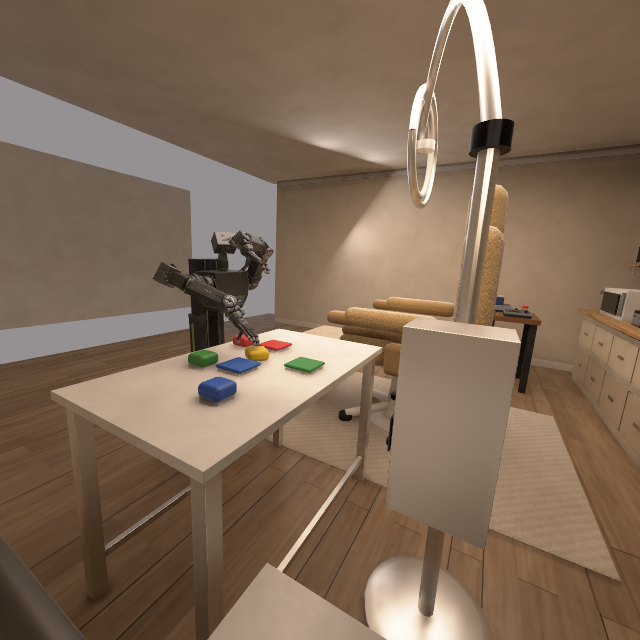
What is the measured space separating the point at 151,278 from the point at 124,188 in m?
1.781

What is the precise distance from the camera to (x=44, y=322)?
5.064m

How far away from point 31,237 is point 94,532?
564.5 centimetres

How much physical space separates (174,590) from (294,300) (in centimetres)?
499.6

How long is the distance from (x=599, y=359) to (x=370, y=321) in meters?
2.594

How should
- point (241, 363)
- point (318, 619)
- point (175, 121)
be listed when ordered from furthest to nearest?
point (175, 121), point (241, 363), point (318, 619)

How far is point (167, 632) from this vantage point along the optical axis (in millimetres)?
1021

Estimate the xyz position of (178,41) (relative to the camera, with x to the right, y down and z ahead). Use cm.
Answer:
(-98.5, -193.8, 212.4)

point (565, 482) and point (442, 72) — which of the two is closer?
point (565, 482)

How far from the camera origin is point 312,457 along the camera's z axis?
1954mm

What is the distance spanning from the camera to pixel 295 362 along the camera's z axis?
4.211ft

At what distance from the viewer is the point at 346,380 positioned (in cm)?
326.7

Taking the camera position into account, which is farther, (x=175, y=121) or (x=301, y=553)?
(x=175, y=121)

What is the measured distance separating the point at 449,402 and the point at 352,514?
1158mm

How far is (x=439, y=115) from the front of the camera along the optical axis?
2978 mm

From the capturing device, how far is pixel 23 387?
275.8 cm

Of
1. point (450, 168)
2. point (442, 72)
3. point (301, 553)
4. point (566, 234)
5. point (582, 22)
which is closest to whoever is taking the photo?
point (301, 553)

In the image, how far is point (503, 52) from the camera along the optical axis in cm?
207.7

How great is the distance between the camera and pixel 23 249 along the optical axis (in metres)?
4.720

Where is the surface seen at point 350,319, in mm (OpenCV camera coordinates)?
(202, -3, 2026)

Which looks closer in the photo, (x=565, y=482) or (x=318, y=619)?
(x=318, y=619)

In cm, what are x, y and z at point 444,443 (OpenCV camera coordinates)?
(29.4, 29.2, 72.1)

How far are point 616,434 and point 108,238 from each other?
24.684 ft
